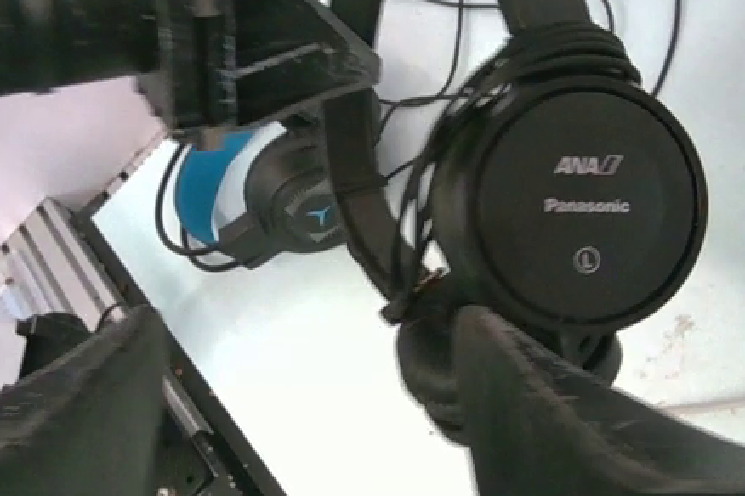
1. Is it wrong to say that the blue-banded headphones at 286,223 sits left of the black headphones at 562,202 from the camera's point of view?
No.
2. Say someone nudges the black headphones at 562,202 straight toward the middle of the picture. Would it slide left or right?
Left.
